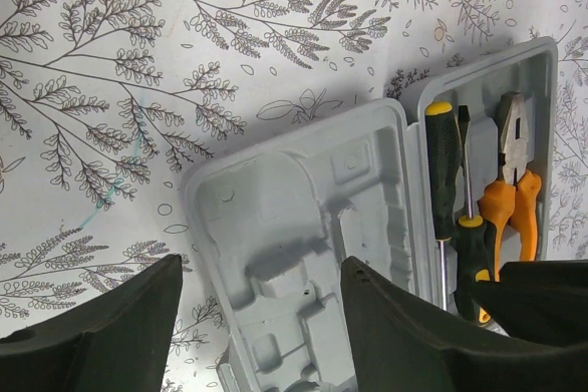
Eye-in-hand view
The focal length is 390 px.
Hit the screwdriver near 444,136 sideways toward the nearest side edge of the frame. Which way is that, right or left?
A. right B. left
A. right

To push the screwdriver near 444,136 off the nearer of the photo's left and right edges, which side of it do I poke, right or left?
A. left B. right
A. left

